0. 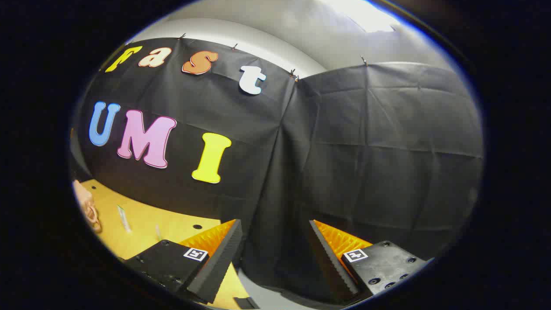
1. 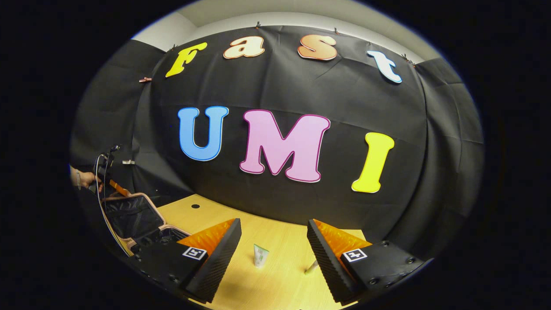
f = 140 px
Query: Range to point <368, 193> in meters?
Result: 0.539
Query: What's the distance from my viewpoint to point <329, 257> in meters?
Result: 0.065
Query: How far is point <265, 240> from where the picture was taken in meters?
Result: 0.536
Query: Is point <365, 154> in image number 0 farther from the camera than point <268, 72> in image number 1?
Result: Yes.
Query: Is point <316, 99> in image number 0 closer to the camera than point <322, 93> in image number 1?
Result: No.
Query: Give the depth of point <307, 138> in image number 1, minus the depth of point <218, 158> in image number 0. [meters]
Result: -0.120
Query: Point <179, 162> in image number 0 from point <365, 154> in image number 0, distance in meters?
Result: 0.982
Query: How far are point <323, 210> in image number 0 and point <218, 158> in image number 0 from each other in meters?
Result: 0.690
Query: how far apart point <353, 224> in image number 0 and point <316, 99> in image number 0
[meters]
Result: 0.983
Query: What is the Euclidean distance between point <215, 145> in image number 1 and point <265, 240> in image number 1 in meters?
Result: 0.581
